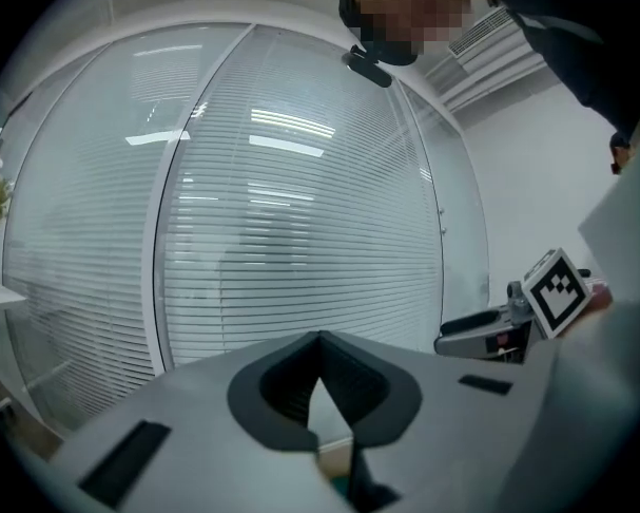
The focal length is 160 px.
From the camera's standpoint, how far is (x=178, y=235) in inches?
10.91

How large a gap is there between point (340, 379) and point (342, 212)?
41.3 centimetres

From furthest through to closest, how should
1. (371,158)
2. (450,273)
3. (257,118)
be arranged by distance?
(450,273) → (371,158) → (257,118)

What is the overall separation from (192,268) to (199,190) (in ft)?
0.577

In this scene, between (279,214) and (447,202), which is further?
(447,202)

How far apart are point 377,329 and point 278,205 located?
1.602 feet

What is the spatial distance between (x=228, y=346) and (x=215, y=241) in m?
0.251

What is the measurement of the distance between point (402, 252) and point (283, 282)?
428mm

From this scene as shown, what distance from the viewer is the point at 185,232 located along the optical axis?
11.14 inches

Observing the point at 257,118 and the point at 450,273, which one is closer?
the point at 257,118

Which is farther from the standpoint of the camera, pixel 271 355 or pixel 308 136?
pixel 308 136

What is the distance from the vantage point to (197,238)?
0.295 meters

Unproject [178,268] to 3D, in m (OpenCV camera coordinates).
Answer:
(-0.309, 0.027, 0.279)

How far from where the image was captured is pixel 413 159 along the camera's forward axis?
1.978 ft

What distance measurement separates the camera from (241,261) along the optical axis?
1.108 feet

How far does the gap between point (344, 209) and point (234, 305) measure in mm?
380

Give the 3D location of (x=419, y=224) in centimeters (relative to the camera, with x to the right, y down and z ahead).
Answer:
(40.8, -13.2, 59.1)

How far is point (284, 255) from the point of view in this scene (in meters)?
0.376

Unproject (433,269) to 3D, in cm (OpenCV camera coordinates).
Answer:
(51.6, 6.0, 63.5)

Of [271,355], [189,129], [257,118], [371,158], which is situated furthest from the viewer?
[371,158]

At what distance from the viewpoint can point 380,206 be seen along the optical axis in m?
0.501

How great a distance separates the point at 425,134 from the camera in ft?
2.201

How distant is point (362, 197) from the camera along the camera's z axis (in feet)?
1.542
